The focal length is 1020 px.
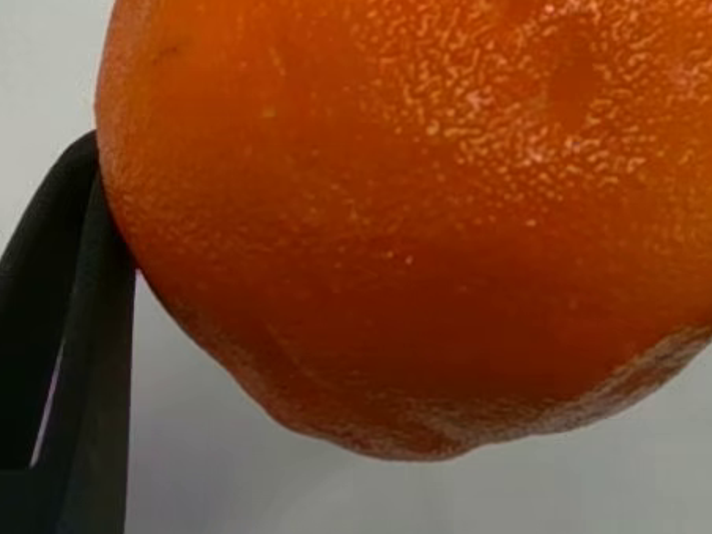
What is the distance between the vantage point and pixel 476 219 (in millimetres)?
77

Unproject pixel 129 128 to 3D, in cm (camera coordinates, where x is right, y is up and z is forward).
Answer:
(-2.0, 1.2, 8.9)

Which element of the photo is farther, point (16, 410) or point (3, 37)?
point (3, 37)

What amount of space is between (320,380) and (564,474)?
0.533 ft

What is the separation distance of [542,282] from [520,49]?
18mm

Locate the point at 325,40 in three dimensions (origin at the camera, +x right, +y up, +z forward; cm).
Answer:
(-0.2, 1.7, 7.7)

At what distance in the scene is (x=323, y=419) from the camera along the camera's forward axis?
100 mm

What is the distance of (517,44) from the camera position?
0.075m

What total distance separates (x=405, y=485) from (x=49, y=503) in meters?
0.160

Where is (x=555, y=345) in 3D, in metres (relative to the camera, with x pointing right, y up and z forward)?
(0.016, -0.006, 0.082)

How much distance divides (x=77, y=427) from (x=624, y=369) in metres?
0.046

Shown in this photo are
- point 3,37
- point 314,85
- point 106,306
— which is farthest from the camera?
point 3,37

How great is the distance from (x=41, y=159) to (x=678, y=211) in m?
0.168

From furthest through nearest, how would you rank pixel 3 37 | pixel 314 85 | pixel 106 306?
pixel 3 37, pixel 106 306, pixel 314 85

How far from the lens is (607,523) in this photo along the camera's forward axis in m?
0.241

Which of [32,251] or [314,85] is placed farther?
[32,251]

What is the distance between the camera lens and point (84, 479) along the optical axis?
8.7 cm

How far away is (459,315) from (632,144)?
0.019 m

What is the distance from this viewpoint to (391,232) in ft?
0.255

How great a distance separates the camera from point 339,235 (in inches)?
3.11

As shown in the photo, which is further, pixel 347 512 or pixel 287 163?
pixel 347 512

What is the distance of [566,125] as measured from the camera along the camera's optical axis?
0.248 feet

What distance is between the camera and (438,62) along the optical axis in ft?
0.247
